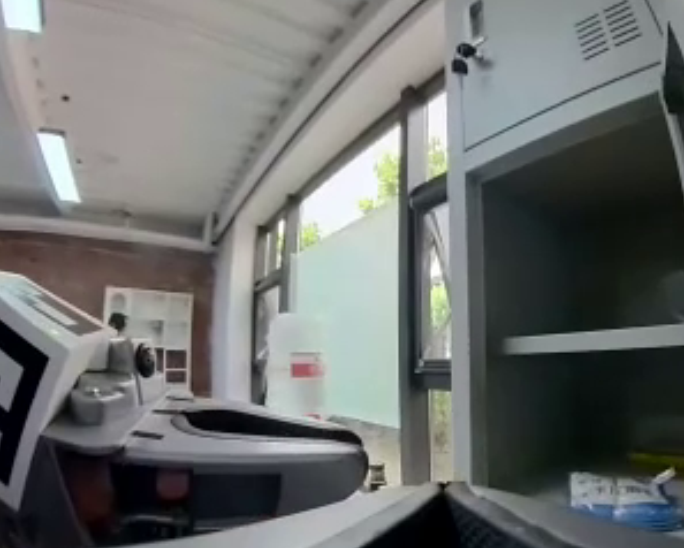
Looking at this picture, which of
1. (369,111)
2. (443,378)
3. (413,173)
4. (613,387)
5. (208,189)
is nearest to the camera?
(613,387)

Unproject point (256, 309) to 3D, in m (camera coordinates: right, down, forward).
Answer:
(-0.898, 0.363, 3.754)

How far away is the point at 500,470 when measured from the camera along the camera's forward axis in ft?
1.144

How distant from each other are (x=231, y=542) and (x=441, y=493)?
0.064 metres

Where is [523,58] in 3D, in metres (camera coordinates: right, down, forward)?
(0.203, -0.272, 0.352)

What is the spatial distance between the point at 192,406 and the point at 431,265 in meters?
1.452

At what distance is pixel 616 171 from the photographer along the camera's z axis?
0.350 metres

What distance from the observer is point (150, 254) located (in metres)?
4.225

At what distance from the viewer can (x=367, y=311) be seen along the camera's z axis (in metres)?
1.931

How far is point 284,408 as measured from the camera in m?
1.425

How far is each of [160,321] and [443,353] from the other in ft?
12.075

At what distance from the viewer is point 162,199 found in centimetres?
411.9

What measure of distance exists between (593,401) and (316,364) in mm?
1118

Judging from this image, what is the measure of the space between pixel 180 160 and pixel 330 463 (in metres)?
3.756

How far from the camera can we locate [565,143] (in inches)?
12.21

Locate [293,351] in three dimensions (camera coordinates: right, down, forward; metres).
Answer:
(-0.205, 0.313, 1.449)

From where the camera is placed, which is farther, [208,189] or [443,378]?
[208,189]

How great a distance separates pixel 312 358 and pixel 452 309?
3.710 ft

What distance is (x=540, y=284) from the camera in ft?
1.547

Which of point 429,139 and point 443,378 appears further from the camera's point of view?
point 429,139

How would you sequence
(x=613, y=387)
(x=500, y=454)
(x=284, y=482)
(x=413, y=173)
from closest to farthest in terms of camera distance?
1. (x=284, y=482)
2. (x=500, y=454)
3. (x=613, y=387)
4. (x=413, y=173)

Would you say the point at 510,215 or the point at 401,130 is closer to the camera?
the point at 510,215

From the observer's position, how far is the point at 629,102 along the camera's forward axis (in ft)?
0.767
